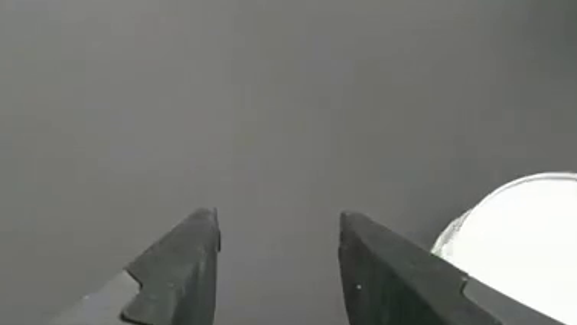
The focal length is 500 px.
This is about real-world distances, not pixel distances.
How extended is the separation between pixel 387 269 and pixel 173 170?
13.6 centimetres

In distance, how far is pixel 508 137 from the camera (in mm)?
222

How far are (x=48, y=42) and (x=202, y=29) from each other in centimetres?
7.2

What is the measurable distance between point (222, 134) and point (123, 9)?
0.268ft

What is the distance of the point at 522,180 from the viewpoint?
0.174 m

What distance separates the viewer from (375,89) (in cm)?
22.6

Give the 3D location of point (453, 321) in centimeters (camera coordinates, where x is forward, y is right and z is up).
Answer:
(6.5, 2.0, -2.0)

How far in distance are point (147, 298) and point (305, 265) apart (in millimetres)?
129

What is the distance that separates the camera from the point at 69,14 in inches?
8.88

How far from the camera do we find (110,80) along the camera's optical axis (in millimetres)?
214

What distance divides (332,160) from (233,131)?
4.3 centimetres

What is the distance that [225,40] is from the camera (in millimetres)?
228

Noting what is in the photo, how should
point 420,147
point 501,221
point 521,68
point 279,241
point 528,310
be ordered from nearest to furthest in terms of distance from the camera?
1. point 528,310
2. point 501,221
3. point 279,241
4. point 420,147
5. point 521,68

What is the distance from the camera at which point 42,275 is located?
0.180m

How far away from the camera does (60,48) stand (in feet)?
0.715

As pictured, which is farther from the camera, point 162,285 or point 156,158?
point 156,158

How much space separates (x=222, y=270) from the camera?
188 mm

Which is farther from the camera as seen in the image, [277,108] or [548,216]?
[277,108]

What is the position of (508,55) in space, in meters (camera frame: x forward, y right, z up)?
(0.239, 0.101, 0.049)

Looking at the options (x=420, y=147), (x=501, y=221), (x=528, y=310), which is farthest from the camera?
(x=420, y=147)

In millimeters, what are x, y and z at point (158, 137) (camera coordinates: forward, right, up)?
(206, -55, 11)

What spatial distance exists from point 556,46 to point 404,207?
114mm

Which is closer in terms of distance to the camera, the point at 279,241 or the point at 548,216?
the point at 548,216
